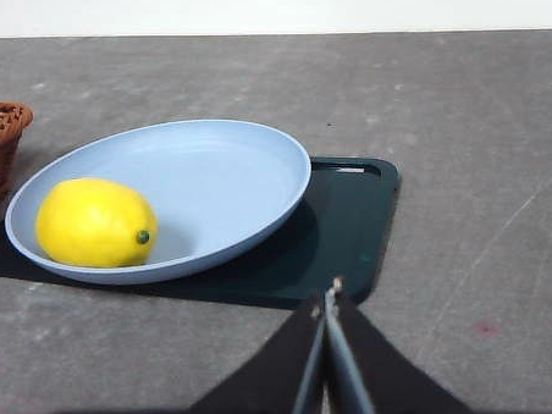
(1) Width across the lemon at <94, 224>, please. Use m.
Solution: 0.066 meters.
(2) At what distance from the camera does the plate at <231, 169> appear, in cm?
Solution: 42.3 centimeters.
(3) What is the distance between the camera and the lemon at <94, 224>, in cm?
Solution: 30.1 centimeters.
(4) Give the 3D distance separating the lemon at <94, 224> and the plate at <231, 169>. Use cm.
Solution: 13.8 centimeters.
